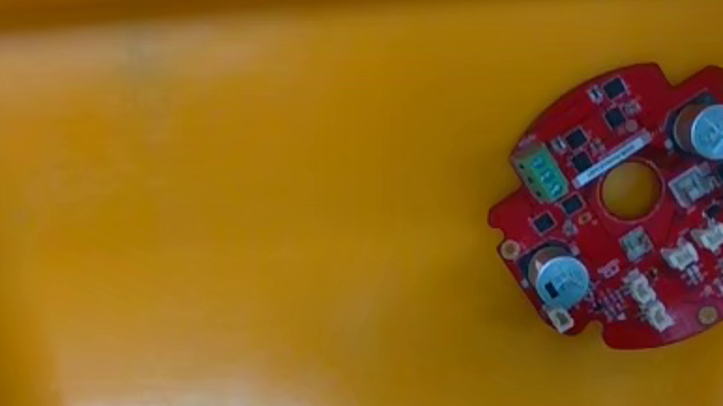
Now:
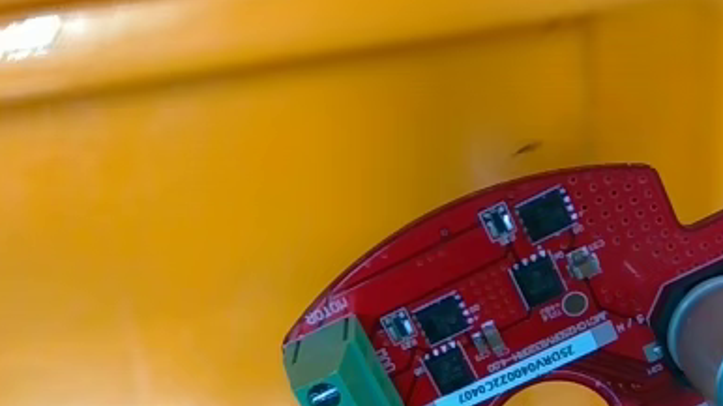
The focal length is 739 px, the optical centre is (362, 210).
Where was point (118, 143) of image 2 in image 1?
[429, 35]
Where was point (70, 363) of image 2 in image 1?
[342, 251]
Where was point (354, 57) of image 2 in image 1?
out of view
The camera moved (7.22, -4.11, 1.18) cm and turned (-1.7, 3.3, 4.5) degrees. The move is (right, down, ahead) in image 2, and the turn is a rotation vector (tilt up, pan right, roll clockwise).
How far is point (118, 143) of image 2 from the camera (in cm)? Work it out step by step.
Match in image 1: (429, 35)
Lens distortion: small
Without the rotation = (429, 35) rotated by (1.7, -3.3, -4.5) degrees = (372, 9)
Disparity in x = 372 − 118 = 254 px
Pixels from centre = 372 − 362 = 10 px
Depth = (focal length × move right − pixels from centre × move ahead) / disparity = (739 × 7.22 − 10 × 1.18) / 254 = (5335.58 − 11.8) / 254 = 5323.78 / 254 = 21.0 cm
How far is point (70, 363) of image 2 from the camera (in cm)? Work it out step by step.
Match in image 1: (342, 251)
Lens distortion: small
Without the rotation = (342, 251) rotated by (1.7, -3.3, -4.5) degrees = (302, 232)
Disparity in x = 302 − 70 = 232 px
Pixels from centre = 302 − 362 = -60 px
Depth = (focal length × move right − pixels from centre × move ahead) / disparity = (739 × 7.22 − (-60) × 1.18) / 232 = (5335.58 − (-70.8)) / 232 = 5406.38 / 232 = 23.3 cm
